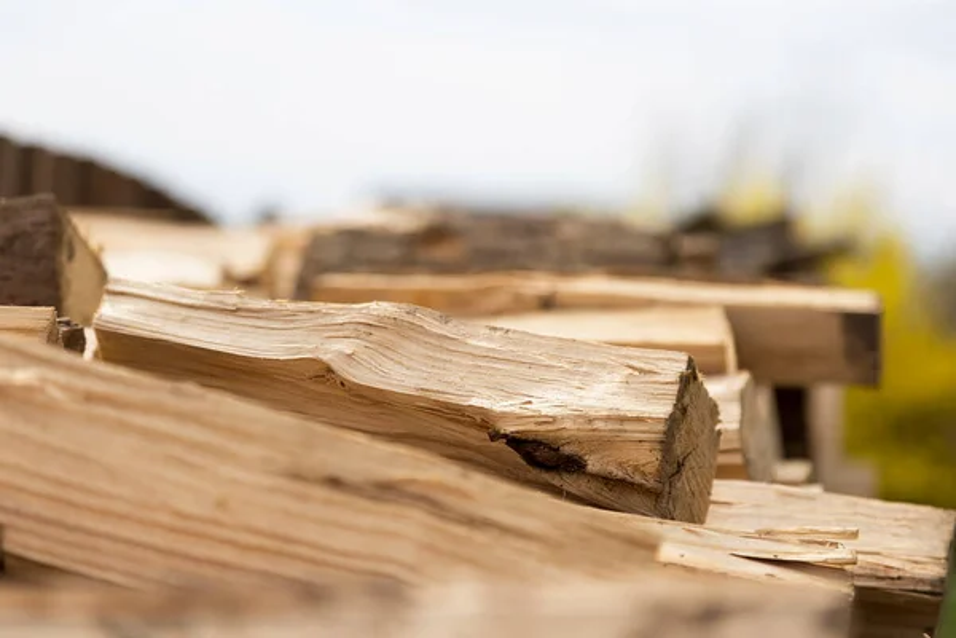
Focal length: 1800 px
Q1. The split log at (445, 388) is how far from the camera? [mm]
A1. 931

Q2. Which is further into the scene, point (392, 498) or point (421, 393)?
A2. point (421, 393)

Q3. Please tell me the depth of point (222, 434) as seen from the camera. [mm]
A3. 774

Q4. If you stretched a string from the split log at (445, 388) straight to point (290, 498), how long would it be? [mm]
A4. 179

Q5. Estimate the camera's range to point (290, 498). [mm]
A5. 768

